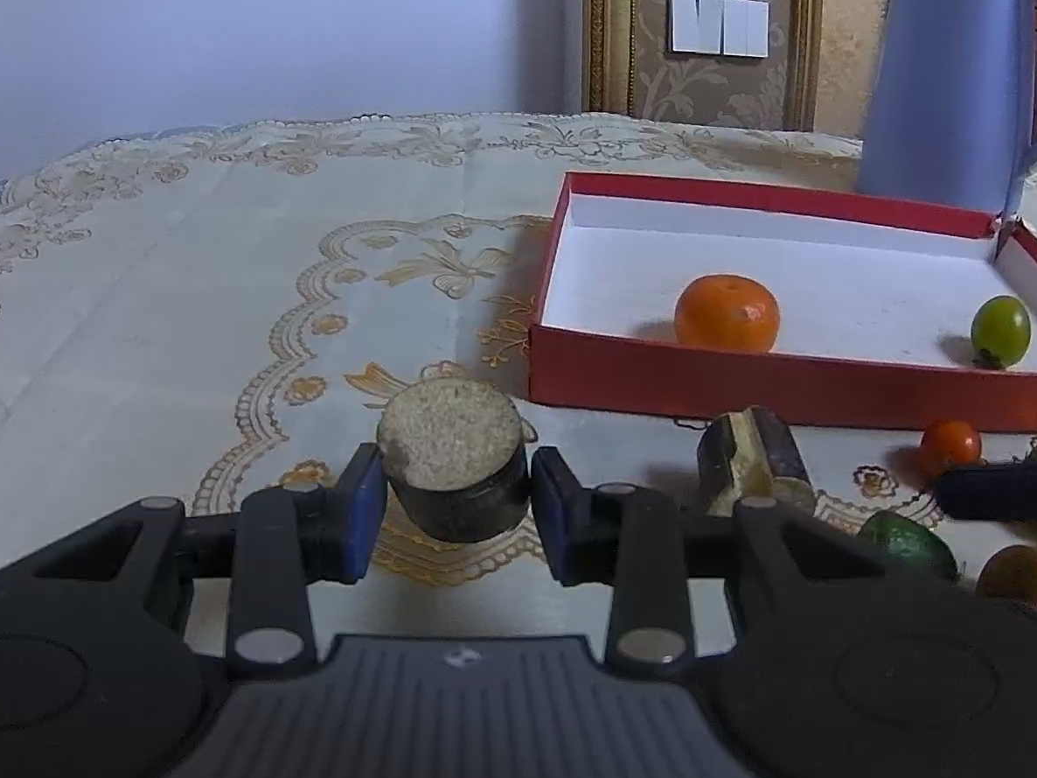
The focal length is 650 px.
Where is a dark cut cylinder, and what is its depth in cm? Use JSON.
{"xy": [447, 436], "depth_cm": 14.2}
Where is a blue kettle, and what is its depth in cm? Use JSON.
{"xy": [948, 132], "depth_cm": 37.9}
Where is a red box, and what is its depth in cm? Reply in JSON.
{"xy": [880, 286], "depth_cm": 31.9}
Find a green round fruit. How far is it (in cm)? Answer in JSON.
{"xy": [1001, 333], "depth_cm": 23.4}
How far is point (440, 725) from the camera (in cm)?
5.0
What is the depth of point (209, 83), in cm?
89.7
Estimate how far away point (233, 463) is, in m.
0.218
